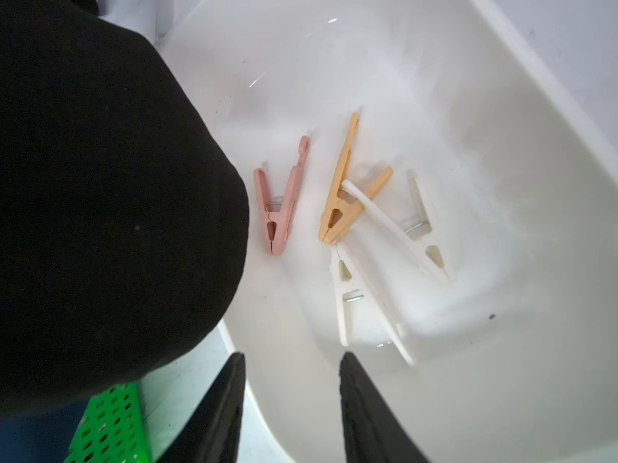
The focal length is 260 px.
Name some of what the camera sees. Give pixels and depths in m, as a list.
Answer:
- white tray (530,201): 0.131 m

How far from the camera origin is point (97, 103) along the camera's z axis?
0.244 ft

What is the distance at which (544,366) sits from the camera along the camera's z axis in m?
0.11

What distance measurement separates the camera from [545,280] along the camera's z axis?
13.3cm

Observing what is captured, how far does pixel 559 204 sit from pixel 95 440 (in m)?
0.30

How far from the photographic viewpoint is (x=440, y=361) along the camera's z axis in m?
0.14

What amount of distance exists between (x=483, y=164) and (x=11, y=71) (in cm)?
19.2

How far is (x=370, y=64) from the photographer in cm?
16.7

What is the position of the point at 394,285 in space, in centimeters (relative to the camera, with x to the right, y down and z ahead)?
(5.2, 3.1, 16.6)

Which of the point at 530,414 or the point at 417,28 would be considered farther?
the point at 417,28

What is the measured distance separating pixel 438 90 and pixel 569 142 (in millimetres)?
72

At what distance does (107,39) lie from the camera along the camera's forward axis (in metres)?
0.09

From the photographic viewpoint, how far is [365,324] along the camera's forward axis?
0.17 meters

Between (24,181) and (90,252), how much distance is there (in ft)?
0.07

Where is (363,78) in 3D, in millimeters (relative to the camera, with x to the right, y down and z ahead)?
(35, -93, 169)

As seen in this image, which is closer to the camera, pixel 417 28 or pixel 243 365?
pixel 243 365

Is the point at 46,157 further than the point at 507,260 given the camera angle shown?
No

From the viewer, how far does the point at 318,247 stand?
0.588 feet
